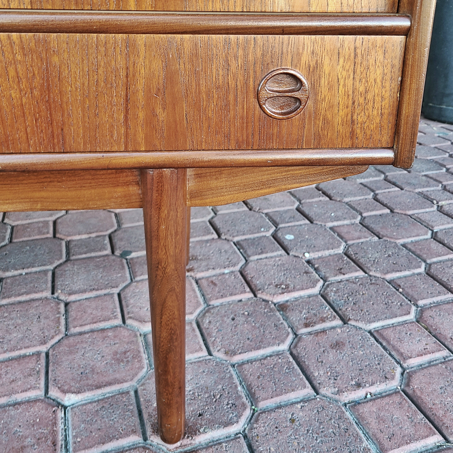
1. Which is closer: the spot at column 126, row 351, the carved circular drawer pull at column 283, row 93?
the carved circular drawer pull at column 283, row 93
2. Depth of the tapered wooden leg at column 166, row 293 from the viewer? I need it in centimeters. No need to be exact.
73cm
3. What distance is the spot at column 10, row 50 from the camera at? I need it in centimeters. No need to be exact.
60cm
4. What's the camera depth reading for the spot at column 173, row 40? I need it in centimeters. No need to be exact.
62cm
